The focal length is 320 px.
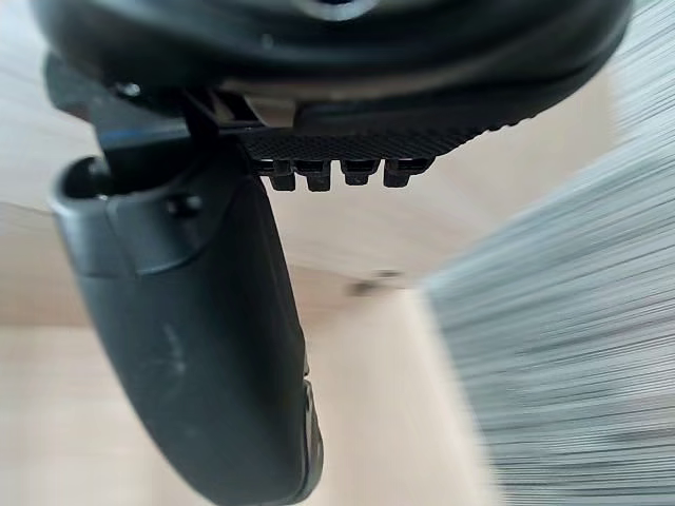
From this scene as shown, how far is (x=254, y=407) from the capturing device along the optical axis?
0.059 meters

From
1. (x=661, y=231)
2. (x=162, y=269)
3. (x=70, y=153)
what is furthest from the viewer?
(x=661, y=231)

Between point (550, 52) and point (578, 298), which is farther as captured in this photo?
point (578, 298)

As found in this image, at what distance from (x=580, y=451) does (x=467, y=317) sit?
263mm

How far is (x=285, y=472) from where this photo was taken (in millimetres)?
68

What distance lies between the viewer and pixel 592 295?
520mm

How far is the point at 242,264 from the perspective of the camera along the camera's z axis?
0.173 ft

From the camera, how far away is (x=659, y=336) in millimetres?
459

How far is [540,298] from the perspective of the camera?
0.566 metres

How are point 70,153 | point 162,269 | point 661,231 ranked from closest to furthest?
point 162,269 → point 70,153 → point 661,231

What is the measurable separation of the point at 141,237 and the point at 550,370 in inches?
25.61

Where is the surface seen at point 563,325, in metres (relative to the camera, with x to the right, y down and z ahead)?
(0.373, 0.118, 0.536)

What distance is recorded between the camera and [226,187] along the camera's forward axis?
5.1cm

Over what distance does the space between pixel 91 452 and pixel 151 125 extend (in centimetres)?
59.3

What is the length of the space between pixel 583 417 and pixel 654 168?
1.357 ft

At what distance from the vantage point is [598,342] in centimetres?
50.3

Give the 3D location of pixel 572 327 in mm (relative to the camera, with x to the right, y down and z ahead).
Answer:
(381, 120, 529)

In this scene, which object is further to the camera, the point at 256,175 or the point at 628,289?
the point at 628,289

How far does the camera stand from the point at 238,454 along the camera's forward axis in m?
0.061

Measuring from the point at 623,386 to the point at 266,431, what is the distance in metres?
0.623

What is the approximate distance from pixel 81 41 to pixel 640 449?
688 mm

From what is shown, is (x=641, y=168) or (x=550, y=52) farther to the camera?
(x=641, y=168)

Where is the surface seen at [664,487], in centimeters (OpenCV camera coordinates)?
(44.7, 32.4, 41.7)
